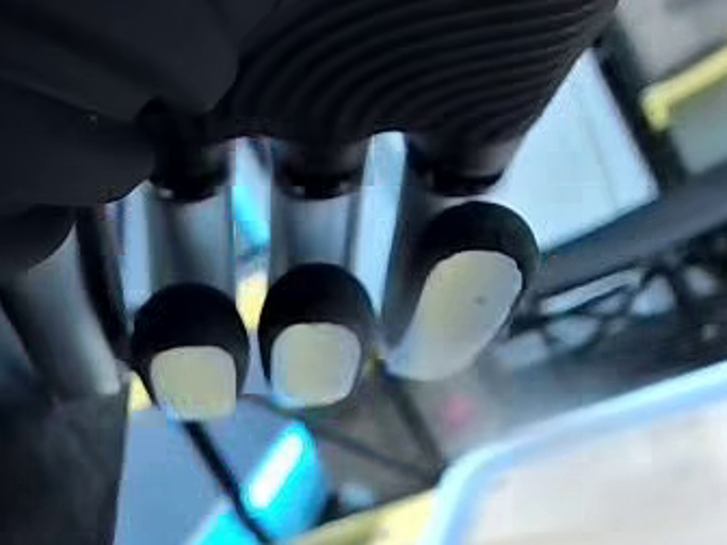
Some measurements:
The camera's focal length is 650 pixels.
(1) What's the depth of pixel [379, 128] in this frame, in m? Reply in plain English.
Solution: From the viewpoint of this photo, pixel [379, 128] is 0.090 meters away.
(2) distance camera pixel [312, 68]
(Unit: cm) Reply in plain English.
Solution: From where the picture was taken, pixel [312, 68] is about 7.9 centimeters away.
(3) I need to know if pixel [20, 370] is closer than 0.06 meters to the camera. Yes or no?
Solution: No.
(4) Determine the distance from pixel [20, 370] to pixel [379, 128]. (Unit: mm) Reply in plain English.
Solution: Pixel [20, 370] and pixel [379, 128] sit about 68 millimeters from each other.
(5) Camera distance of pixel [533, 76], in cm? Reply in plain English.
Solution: Along the camera's viewing axis, pixel [533, 76] is 8.5 centimeters out.
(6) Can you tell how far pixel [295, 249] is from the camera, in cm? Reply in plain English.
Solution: From the lens, pixel [295, 249] is about 11.9 centimeters away.
